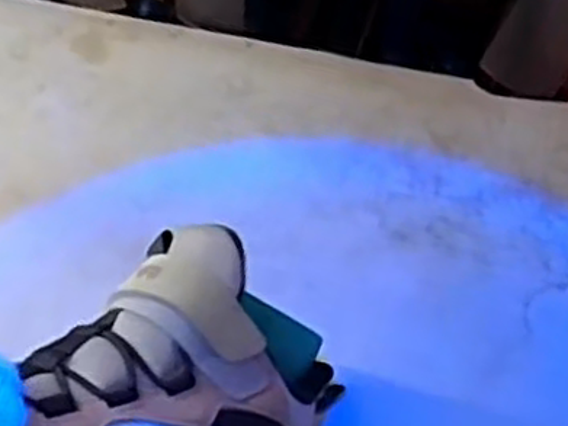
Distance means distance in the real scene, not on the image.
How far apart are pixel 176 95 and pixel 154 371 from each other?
0.816 ft

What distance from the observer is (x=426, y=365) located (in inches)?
19.02

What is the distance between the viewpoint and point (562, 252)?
0.50 metres

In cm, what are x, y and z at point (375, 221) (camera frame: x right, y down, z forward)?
(5.1, 0.5, 52.2)

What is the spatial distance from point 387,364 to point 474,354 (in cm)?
4.5

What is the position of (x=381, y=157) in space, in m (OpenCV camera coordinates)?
(0.056, -0.031, 0.537)

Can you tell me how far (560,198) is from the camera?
1.684 feet

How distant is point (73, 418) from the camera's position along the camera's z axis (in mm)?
339

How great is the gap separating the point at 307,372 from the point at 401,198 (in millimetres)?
123

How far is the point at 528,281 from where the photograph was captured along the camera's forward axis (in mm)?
494

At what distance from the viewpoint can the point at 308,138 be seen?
55.1cm

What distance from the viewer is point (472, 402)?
474mm

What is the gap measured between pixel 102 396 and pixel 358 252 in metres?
0.20

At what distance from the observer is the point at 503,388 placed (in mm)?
472

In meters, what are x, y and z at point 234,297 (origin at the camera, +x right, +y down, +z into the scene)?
(-0.019, 0.034, 0.392)

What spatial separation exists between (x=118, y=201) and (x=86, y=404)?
21.3 cm

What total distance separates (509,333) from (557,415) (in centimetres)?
4.8

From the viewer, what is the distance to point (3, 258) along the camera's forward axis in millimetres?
542
